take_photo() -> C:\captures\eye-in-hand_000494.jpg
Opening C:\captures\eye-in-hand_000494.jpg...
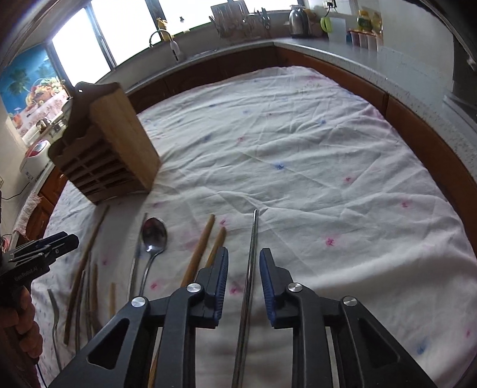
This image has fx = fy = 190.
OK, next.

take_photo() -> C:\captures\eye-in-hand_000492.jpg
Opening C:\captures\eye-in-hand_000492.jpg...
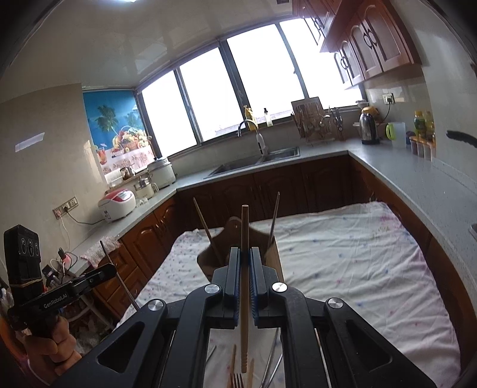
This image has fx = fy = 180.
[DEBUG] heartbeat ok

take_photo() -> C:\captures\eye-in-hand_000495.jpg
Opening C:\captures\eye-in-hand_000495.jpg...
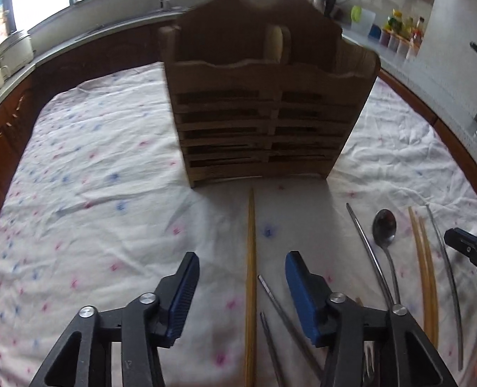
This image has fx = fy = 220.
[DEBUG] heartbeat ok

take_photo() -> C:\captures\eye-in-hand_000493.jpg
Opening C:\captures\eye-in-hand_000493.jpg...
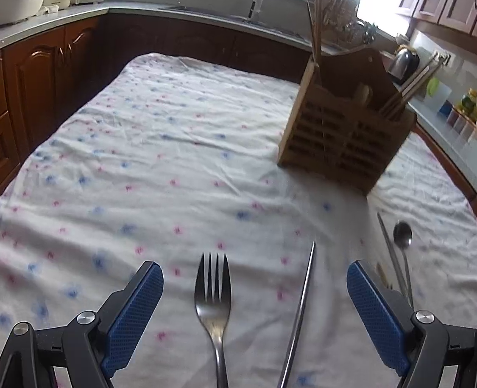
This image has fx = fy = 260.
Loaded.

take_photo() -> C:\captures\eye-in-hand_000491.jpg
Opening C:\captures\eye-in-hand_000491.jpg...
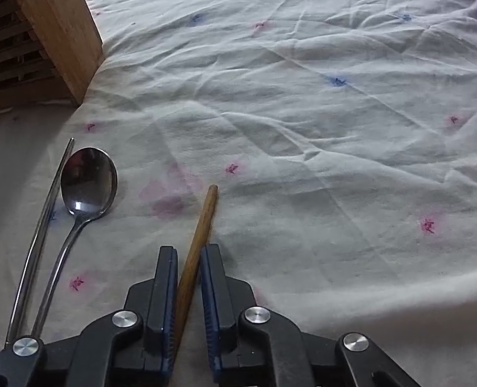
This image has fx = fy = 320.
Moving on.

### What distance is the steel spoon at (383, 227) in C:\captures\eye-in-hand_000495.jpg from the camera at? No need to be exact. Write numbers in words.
one hundred sixty-nine millimetres

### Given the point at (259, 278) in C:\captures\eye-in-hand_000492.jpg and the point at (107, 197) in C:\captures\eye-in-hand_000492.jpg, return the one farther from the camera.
the point at (107, 197) in C:\captures\eye-in-hand_000492.jpg

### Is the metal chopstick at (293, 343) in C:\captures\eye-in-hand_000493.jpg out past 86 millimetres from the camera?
yes

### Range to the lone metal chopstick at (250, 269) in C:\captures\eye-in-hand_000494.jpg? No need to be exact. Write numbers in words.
one hundred thirty-two millimetres

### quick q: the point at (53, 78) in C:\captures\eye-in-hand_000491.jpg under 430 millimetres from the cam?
yes

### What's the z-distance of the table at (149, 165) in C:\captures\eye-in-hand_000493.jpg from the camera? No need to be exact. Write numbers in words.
two hundred seventy-seven millimetres

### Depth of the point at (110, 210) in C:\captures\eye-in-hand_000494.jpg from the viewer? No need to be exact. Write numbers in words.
two hundred twenty-seven millimetres

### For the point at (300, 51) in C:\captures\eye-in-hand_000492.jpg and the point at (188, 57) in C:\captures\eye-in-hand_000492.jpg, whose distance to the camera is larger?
the point at (188, 57) in C:\captures\eye-in-hand_000492.jpg

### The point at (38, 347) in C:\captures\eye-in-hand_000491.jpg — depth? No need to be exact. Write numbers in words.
fifty-six millimetres

